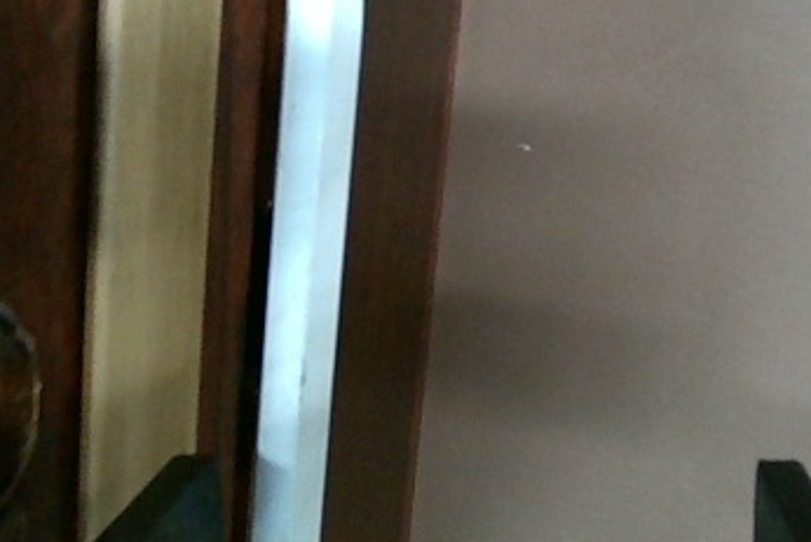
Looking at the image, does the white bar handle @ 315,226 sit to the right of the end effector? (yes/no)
no
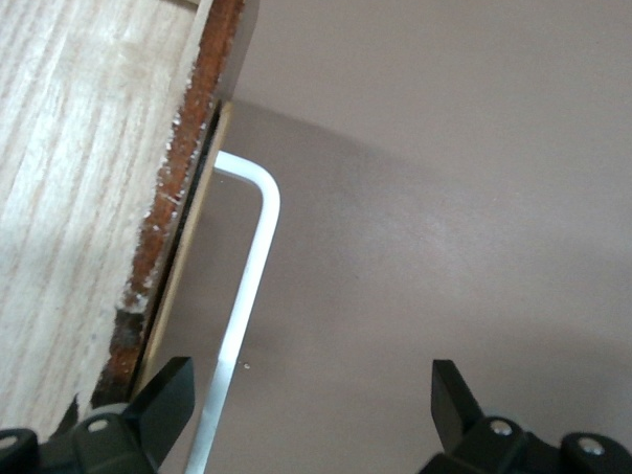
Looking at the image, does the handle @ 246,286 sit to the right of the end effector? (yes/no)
no
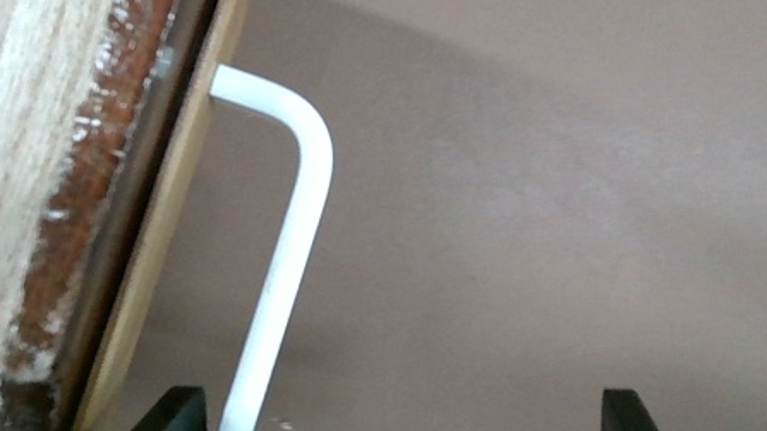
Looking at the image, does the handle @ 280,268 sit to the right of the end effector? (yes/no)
no
